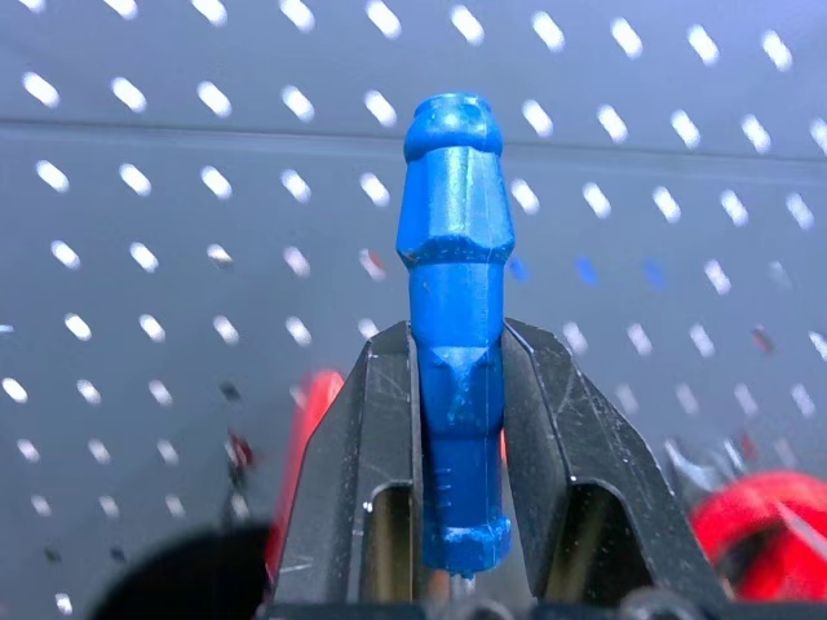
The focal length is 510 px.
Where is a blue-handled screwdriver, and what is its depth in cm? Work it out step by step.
Position in the image: (455, 284)
Endpoints: (456, 94), (456, 571)
Apparent size = 571 - 94 = 477 px
Actual size ≈ 8.9 cm
Distance = focal length × actual size / apparent size = 510 × 8.9 / 477 = 9.5 cm
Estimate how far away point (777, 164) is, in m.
0.183
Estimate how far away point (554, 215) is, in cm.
18.3
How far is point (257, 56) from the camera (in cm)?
16.2
